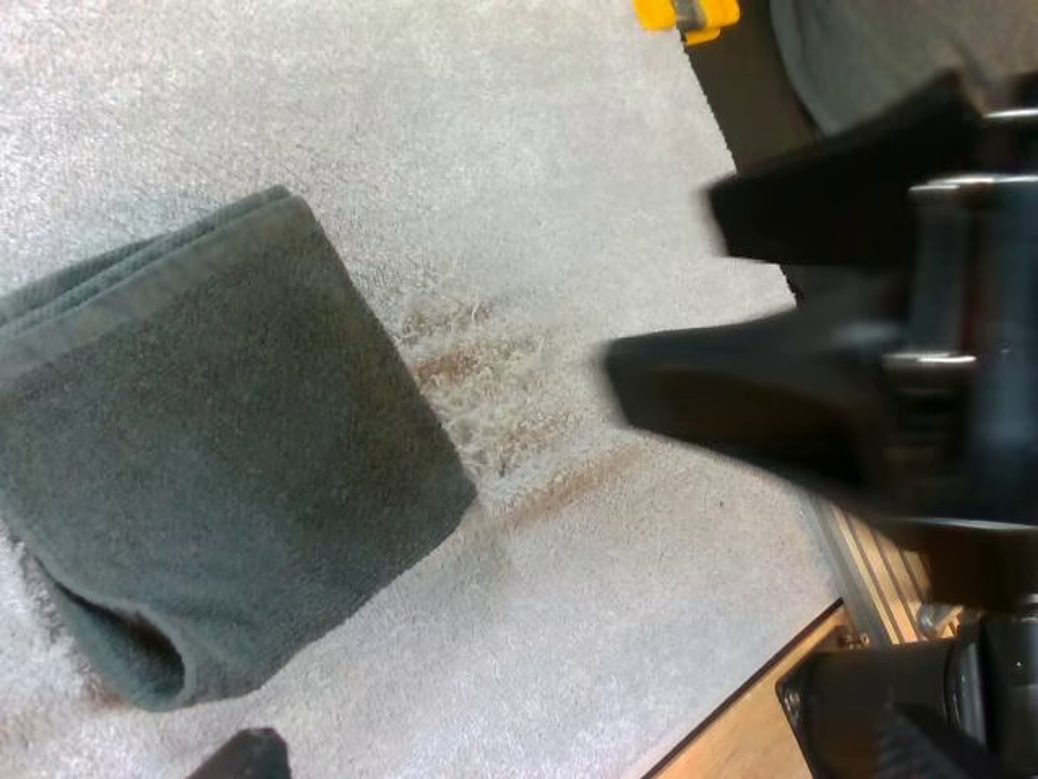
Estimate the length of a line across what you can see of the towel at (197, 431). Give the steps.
True span ≈ 14.6 cm
Endpoints: (94, 258), (319, 635)
Span in the image = √((319 - 94)² + (635 - 258)²) = 439 px
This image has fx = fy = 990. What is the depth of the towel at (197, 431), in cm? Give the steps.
Distance from the camera = focal length · true span / span in the image = 990 · 14.6 / 439 = 32.9 cm
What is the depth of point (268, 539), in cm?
33.7
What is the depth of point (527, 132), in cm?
49.1
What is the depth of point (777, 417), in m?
0.186
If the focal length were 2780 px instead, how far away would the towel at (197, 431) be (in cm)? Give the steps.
Distance from the camera = focal length · true span / span in the image = 2780 · 14.6 / 439 = 92.5 cm
